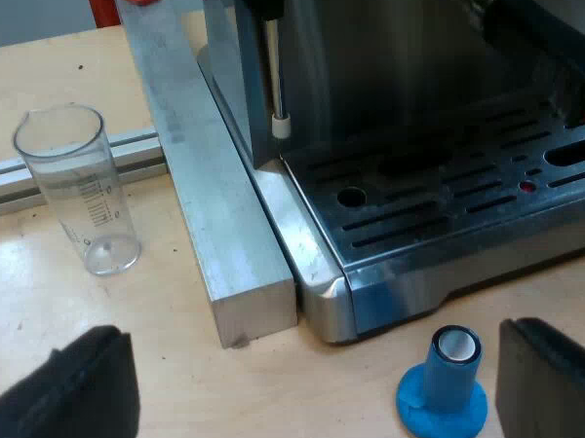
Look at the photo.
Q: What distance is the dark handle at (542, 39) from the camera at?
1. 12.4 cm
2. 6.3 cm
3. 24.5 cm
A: 3
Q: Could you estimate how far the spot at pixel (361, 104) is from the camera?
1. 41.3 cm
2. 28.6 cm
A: 1
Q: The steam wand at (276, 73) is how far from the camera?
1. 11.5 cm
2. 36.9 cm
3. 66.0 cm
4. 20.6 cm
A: 2
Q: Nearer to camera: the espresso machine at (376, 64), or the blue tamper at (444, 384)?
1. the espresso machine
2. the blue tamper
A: 2
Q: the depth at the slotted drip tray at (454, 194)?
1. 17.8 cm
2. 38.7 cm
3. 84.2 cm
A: 2
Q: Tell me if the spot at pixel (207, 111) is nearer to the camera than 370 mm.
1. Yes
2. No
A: 2
